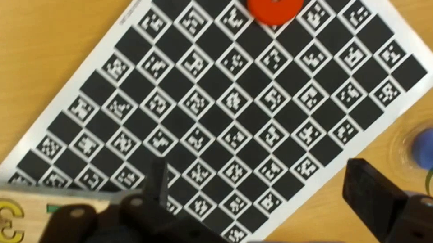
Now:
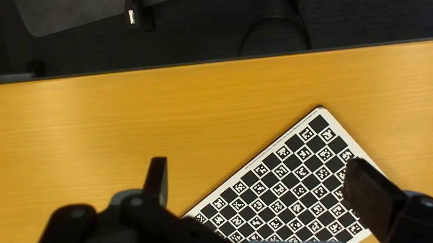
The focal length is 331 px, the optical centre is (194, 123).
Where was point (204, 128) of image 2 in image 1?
out of view
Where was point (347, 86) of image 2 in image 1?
out of view
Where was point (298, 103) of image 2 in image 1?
out of view
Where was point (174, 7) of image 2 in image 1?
out of view
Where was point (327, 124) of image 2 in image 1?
out of view
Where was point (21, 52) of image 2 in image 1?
out of view
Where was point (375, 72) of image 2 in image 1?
out of view
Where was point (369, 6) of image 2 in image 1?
out of view
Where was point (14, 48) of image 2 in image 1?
out of view
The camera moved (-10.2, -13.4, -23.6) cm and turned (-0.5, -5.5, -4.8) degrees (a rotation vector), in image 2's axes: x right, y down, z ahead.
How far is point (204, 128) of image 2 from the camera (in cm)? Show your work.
Match in image 1: out of view, so can't triangulate
Depth ≈ 45.7 cm
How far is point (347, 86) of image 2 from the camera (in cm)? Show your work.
Match in image 1: out of view, so can't triangulate
Depth ≈ 42.7 cm
